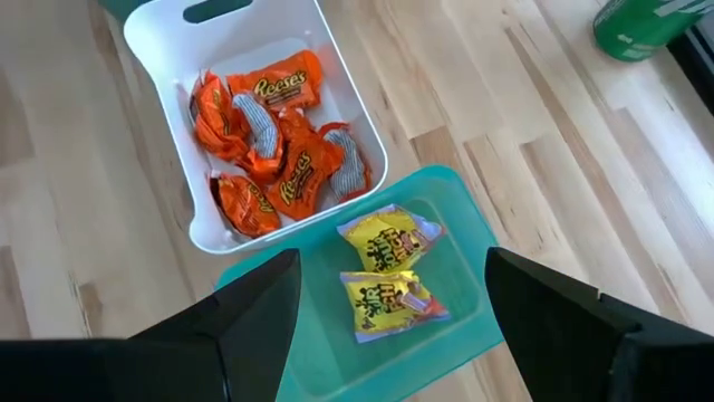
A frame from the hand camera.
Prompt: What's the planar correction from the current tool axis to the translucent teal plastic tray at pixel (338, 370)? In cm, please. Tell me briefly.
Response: It's 3.2 centimeters to the left and 17.3 centimeters down.

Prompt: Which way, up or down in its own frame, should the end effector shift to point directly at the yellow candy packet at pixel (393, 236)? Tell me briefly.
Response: Go down.

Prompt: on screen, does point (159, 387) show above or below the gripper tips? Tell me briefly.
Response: In the image, point (159, 387) is below the gripper tips.

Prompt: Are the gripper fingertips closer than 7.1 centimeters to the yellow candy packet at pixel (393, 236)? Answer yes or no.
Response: no

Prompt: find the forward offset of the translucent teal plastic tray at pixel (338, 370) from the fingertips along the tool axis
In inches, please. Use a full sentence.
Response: In the pointing direction, the distance still to close between the jaws and the translucent teal plastic tray at pixel (338, 370) is 5.1 inches.

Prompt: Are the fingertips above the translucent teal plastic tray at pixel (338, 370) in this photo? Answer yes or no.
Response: Yes.

